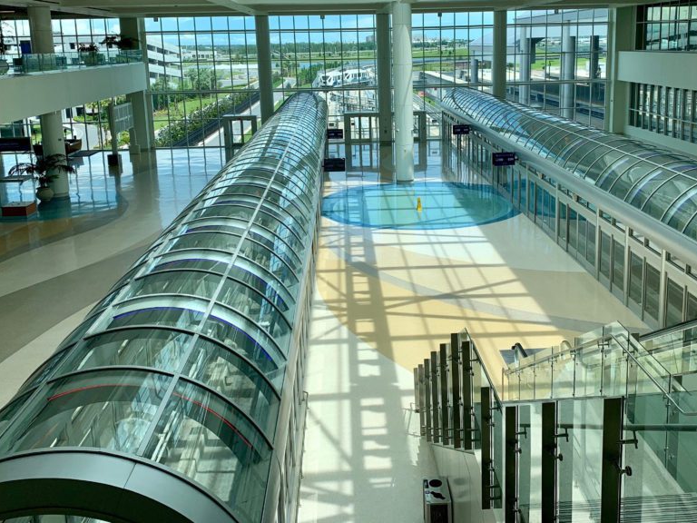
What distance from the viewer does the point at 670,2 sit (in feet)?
107

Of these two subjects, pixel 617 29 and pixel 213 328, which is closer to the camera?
pixel 213 328

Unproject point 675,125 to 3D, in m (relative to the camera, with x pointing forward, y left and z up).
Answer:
(31.97, -12.88, 5.34)

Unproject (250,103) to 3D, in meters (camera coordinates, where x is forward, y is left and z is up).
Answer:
(42.31, 4.98, 8.04)

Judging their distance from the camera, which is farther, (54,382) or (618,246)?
(618,246)

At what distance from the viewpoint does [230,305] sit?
6.61m

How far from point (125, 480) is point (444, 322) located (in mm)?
11442

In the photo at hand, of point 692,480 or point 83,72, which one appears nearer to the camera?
point 692,480

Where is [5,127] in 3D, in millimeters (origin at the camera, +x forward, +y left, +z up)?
(43211, 17461, 6836)

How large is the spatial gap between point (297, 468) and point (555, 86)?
3640 centimetres

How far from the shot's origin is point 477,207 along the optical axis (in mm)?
24272

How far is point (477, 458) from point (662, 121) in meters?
29.6

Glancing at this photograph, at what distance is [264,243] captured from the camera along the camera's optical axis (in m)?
8.89

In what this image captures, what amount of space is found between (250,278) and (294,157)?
28.6ft

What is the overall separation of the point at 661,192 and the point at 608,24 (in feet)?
85.5

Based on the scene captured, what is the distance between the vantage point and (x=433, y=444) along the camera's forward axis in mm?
10303

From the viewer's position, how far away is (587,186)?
17431 millimetres

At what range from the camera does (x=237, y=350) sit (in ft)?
19.5

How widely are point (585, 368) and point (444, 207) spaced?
668 inches

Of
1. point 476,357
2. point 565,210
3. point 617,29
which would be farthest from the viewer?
point 617,29

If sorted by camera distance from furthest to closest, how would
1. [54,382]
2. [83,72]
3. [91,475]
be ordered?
[83,72] → [54,382] → [91,475]

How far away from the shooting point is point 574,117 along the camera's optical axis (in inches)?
1646

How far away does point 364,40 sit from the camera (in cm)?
4230
